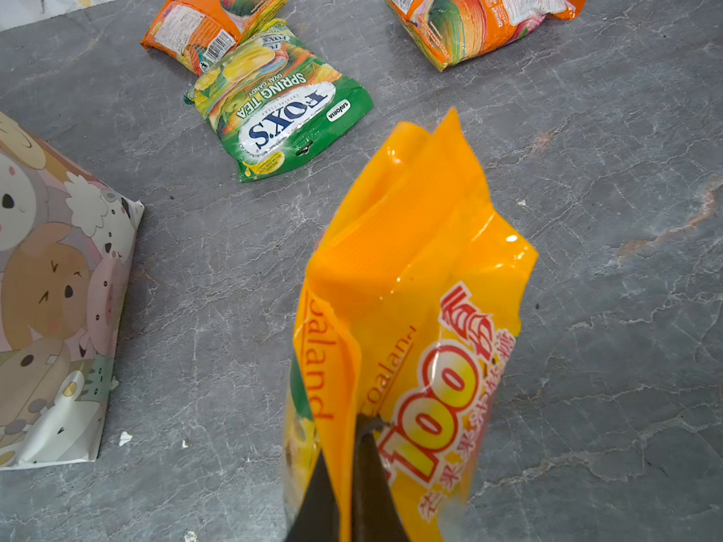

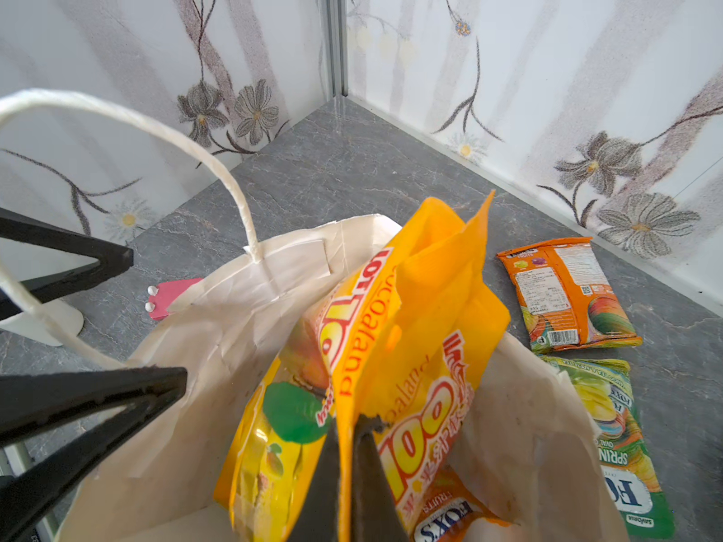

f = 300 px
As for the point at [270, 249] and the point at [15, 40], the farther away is the point at [15, 40].
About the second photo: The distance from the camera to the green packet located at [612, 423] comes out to 34.1cm.
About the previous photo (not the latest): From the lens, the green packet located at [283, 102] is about 26.4cm away.
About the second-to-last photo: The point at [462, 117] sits 27.1cm from the camera.
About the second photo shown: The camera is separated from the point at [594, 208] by 49.8cm.
